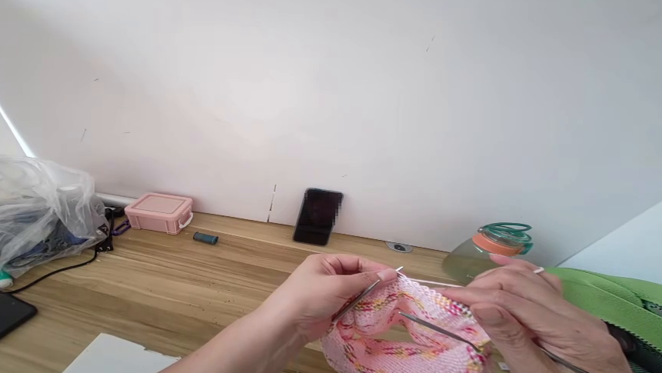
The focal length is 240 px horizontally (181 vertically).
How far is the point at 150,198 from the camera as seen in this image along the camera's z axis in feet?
1.48

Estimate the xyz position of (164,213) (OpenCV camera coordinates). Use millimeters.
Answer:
(-336, 74, 428)

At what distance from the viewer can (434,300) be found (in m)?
0.22

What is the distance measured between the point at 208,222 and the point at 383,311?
43.9 cm

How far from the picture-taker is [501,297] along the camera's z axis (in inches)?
8.02

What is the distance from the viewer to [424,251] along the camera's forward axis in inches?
25.02

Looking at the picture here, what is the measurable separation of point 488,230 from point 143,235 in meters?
0.67

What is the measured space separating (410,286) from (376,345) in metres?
0.13

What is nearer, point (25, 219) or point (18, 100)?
point (25, 219)

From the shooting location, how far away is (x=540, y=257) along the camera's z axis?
71.1 cm

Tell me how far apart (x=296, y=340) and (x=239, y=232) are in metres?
0.38

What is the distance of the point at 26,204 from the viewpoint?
1.005 feet

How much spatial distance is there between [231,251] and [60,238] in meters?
0.30

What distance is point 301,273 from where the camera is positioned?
0.22 meters

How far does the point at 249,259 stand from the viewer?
1.480ft

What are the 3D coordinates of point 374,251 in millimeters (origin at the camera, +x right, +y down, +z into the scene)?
(89, 190, 578)

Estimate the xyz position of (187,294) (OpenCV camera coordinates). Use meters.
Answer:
(-0.229, 0.234, 0.347)

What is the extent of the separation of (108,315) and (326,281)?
34.8 centimetres

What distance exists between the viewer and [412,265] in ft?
1.87
